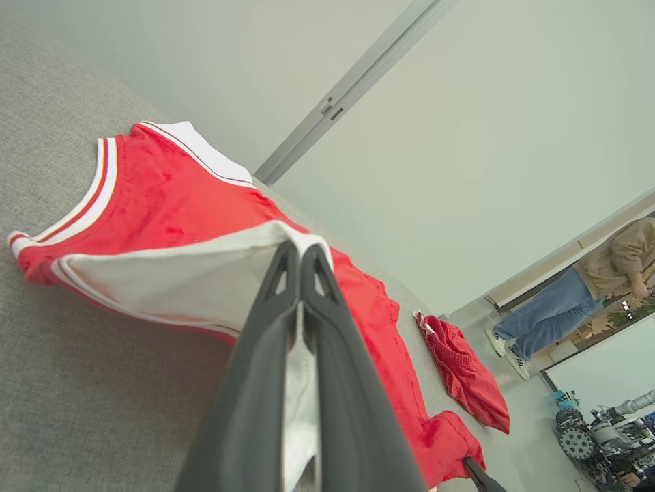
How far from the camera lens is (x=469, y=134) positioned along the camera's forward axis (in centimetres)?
86.2

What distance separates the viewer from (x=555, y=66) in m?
0.79

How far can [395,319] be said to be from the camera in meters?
0.49

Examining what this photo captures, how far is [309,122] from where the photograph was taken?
0.73 metres

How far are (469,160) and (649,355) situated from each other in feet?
10.33

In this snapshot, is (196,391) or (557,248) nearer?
(196,391)

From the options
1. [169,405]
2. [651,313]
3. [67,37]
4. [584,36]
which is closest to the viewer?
[169,405]

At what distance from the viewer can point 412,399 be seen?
0.37m

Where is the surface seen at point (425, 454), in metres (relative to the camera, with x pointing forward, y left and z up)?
(0.318, -0.089, -0.190)

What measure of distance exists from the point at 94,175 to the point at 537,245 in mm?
1305

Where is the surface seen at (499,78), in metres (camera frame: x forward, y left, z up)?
(0.783, -0.388, 0.380)

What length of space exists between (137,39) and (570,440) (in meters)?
3.15

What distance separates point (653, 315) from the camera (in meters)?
3.00

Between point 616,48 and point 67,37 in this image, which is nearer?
point 67,37

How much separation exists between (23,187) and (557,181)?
3.961 feet

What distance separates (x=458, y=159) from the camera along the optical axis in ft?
2.96

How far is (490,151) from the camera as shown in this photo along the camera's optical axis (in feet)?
2.98
